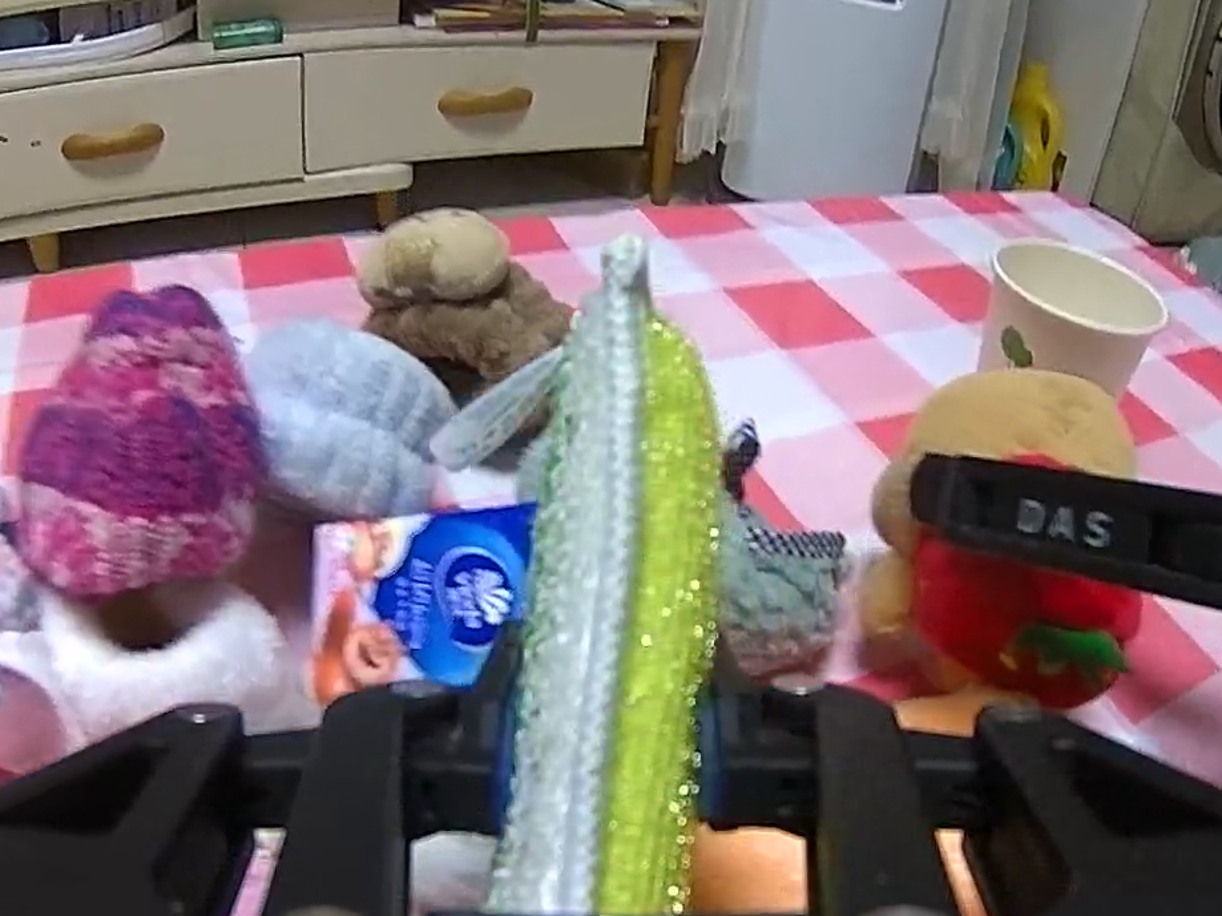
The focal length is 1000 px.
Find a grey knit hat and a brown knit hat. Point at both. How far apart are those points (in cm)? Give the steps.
Grey knit hat: at (343, 411), depth ≈ 23.8 cm
Brown knit hat: at (450, 291), depth ≈ 31.2 cm
Gap in the image plane ≈ 4.0 cm
Depth gap = 31.2 - 23.8 = 7.4 cm
Total distance = √(gap in the image plane² + depth gap²) = √(4.0² + 7.4²) = 8.4 cm
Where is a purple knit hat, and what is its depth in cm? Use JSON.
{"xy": [144, 451], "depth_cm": 18.9}
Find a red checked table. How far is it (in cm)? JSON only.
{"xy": [822, 291], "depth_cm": 47.2}
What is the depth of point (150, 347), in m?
0.206
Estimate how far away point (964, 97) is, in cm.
141.5
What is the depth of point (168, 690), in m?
0.194
